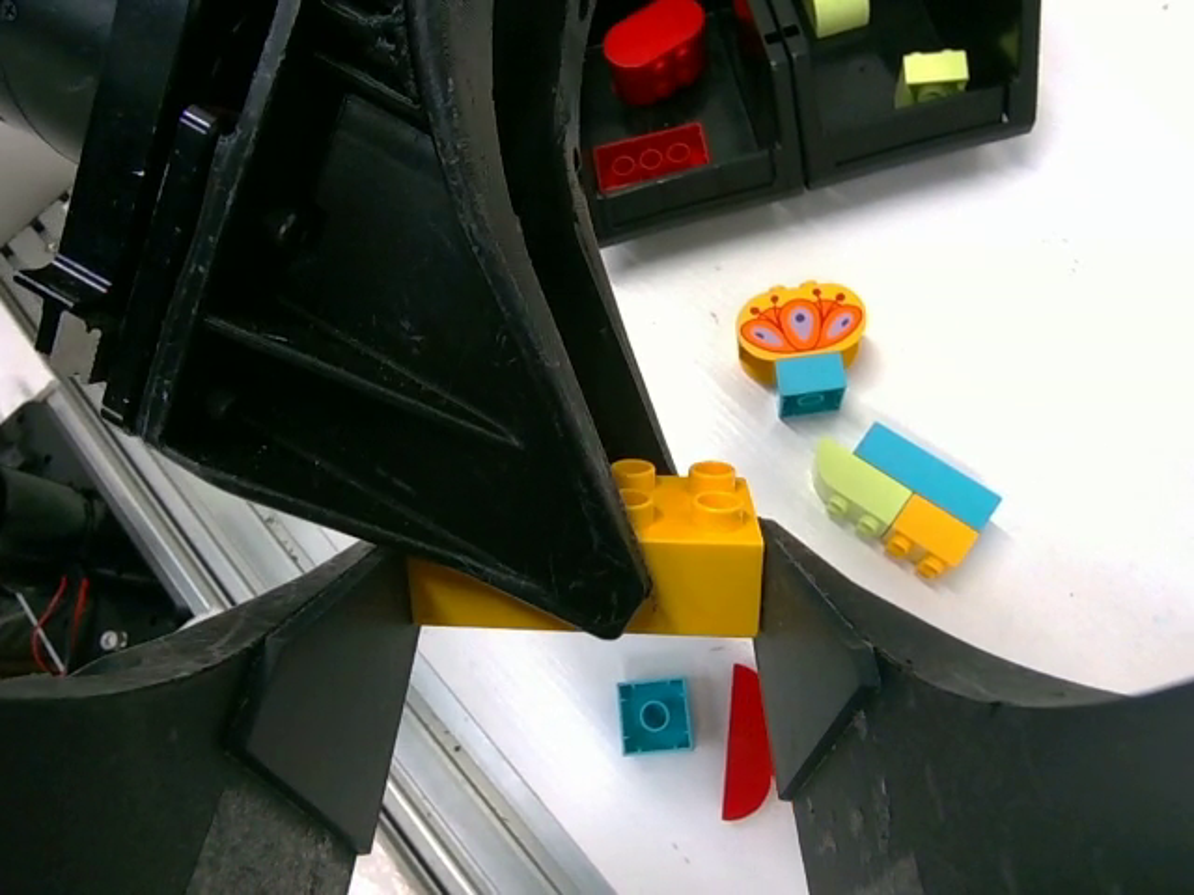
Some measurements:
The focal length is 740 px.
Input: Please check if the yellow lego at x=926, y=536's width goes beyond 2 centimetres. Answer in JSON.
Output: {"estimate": true}
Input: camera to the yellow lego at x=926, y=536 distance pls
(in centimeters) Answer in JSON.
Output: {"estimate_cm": 31.9}
